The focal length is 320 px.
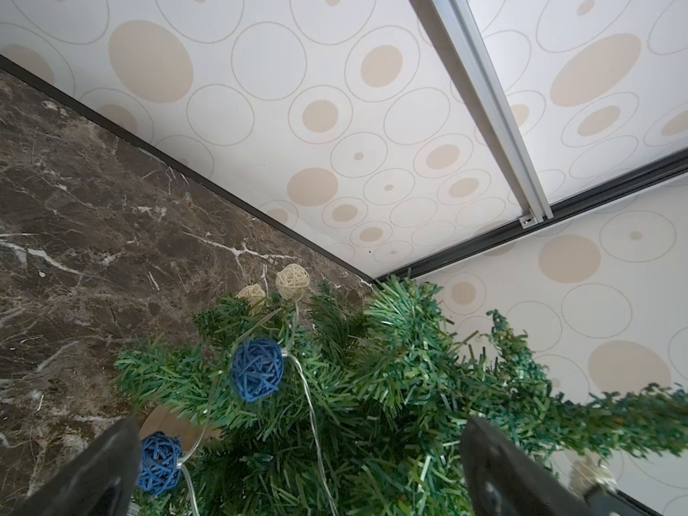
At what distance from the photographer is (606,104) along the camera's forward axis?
1.911 feet

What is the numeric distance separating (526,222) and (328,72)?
592 mm

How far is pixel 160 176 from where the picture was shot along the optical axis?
1.496ft

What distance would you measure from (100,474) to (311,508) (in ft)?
0.523

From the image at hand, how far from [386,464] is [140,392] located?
0.546ft

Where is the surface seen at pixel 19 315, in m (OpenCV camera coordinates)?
(-0.311, 0.052, 0.265)

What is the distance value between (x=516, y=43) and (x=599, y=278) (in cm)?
49.5

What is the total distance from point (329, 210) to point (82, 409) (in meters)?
0.541

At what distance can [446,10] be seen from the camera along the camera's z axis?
1.261 feet

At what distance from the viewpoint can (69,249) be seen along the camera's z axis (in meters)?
0.319

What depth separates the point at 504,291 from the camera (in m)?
0.826

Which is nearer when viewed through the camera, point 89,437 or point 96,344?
point 89,437

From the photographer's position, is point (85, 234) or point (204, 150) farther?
point (204, 150)

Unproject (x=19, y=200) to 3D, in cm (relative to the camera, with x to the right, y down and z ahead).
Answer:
(-34.6, -5.7, 29.3)

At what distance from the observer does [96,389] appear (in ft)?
0.980

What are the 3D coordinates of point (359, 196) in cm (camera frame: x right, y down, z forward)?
(2.7, -12.2, 69.2)

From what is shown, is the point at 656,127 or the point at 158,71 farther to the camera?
the point at 656,127

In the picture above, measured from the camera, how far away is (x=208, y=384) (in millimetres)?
199

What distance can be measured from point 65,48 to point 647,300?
1.015m

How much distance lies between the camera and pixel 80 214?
340 millimetres

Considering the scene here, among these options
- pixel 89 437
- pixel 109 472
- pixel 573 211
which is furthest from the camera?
pixel 573 211

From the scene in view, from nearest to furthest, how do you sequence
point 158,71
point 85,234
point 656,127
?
point 85,234, point 158,71, point 656,127

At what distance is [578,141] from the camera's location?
2.111ft
